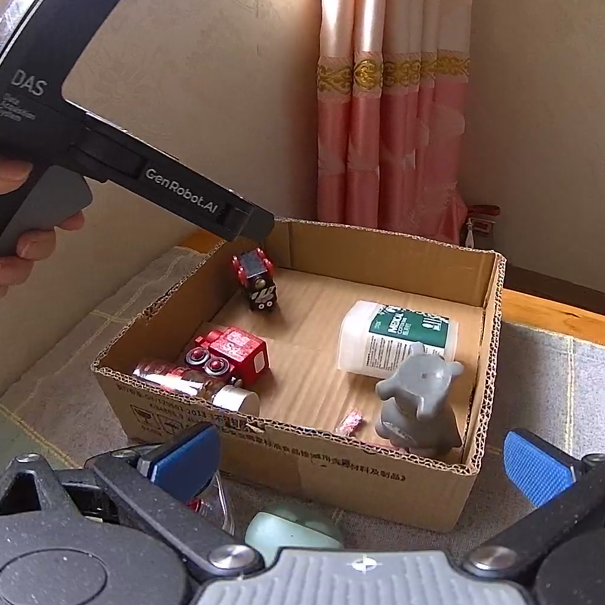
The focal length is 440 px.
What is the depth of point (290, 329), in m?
0.397
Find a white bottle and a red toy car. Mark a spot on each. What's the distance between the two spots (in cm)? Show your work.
White bottle: pixel (377, 335), depth ≈ 31.4 cm
Red toy car: pixel (252, 269), depth ≈ 38.4 cm
Difference in the image plane ≈ 12.3 cm
Depth difference = 38.4 - 31.4 = 7.0 cm
Distance = √(difference in the image plane² + depth difference²) = √(12.3² + 7.0²) = 14.2 cm
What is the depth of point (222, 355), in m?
0.324
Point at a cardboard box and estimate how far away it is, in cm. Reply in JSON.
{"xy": [291, 451], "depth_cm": 24.1}
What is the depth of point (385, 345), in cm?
31.3
